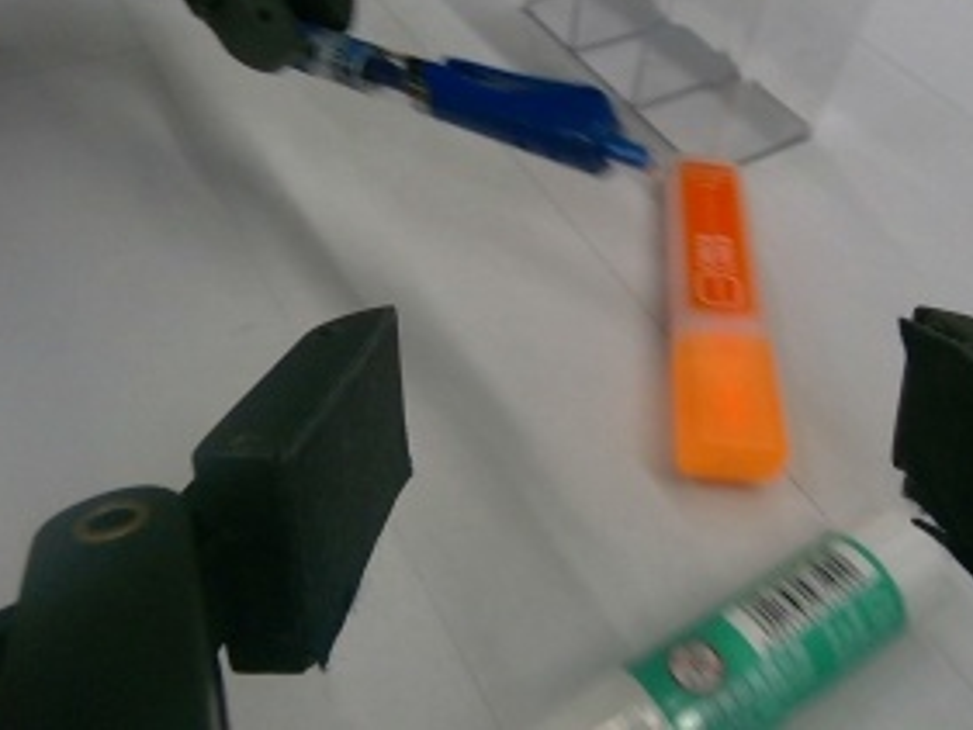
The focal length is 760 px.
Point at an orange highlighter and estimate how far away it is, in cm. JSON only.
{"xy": [728, 441], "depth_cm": 17.8}
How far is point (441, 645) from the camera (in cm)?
16.1
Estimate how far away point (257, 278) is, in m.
0.216
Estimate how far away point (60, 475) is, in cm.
17.4
